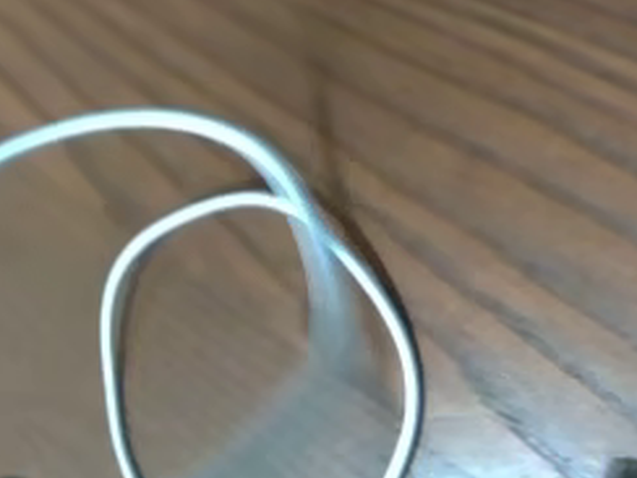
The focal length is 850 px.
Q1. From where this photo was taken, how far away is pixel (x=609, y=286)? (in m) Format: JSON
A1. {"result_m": 0.173}

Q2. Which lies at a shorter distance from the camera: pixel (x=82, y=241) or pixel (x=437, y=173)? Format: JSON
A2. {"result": "pixel (x=437, y=173)"}

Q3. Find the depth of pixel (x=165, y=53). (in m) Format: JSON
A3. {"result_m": 0.248}

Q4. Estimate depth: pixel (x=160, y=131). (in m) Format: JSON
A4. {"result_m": 0.246}

